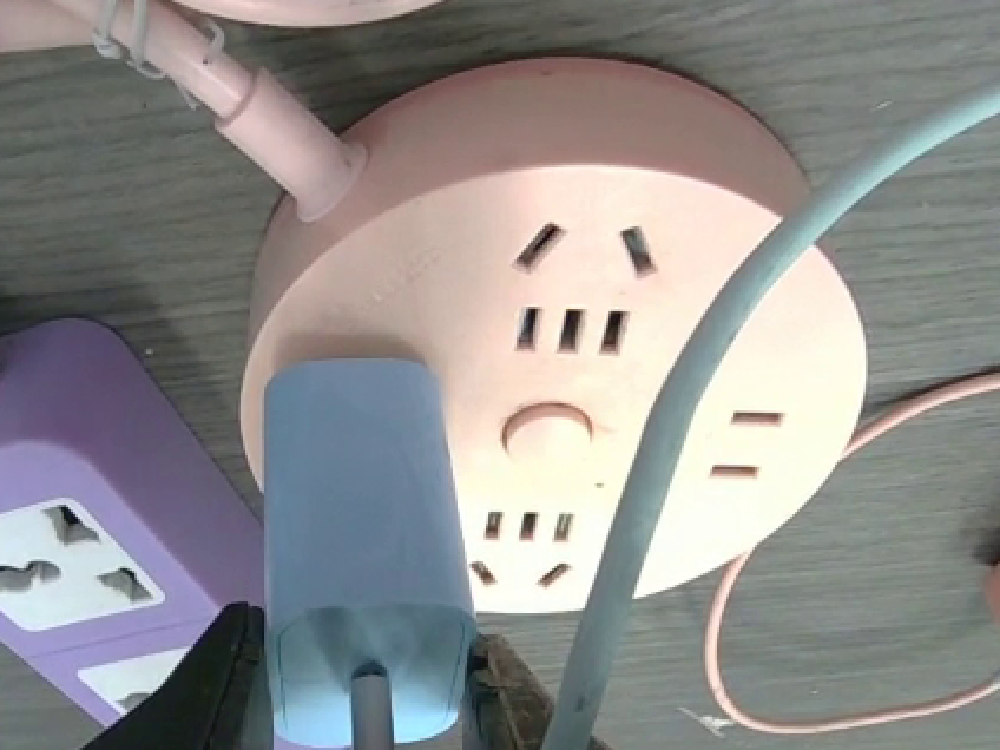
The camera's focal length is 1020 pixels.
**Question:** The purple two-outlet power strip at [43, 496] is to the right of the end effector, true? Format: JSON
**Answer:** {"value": false}

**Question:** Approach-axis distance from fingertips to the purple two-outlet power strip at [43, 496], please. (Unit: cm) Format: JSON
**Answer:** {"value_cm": 3.4}

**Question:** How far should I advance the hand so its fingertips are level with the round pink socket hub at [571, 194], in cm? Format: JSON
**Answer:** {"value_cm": 3.6}

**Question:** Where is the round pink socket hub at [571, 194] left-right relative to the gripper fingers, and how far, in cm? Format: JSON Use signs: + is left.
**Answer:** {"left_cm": -2.6}

